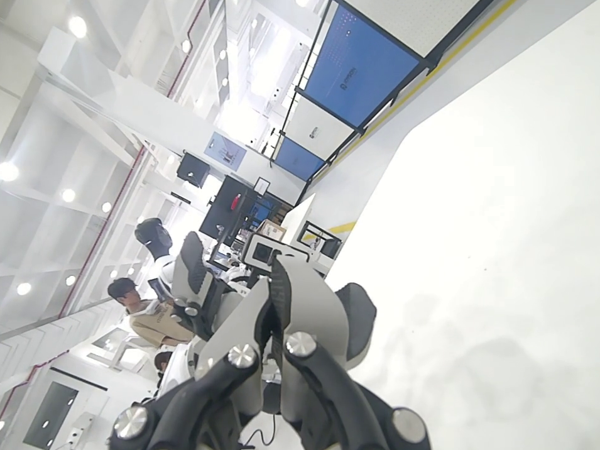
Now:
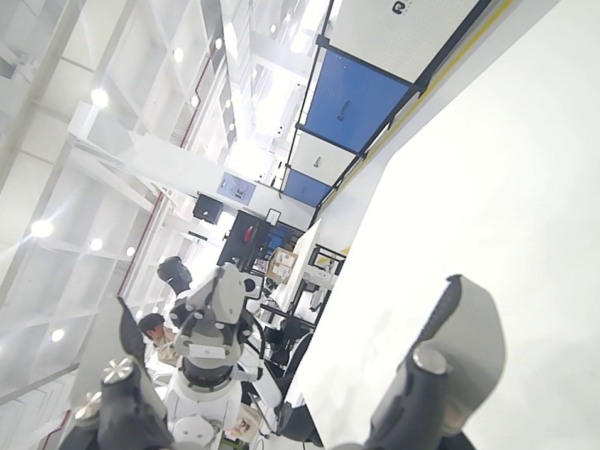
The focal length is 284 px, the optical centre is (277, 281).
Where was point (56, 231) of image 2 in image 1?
[23, 176]
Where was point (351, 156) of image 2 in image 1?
[349, 130]
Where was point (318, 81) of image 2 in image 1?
[324, 41]
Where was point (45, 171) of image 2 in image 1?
[10, 105]
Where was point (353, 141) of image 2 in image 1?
[353, 114]
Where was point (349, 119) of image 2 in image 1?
[351, 89]
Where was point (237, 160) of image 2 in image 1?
[227, 120]
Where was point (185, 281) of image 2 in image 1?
[165, 246]
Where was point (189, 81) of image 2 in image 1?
[181, 21]
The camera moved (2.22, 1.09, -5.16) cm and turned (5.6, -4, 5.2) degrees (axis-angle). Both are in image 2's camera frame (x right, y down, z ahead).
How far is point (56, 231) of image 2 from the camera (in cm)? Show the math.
Match in image 1: (23, 176)
Lens distortion: too large to triangulate
Depth ≈ 457.5 cm
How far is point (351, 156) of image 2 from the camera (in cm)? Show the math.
Match in image 1: (349, 130)
Lens distortion: small
Corrected for the turn = (349, 130) rotated by (-5.6, 4, -5.2) degrees = (354, 155)
Parallax in x = 354 − 351 = 3 px, too small to triangulate
Depth ≈ 376.6 cm
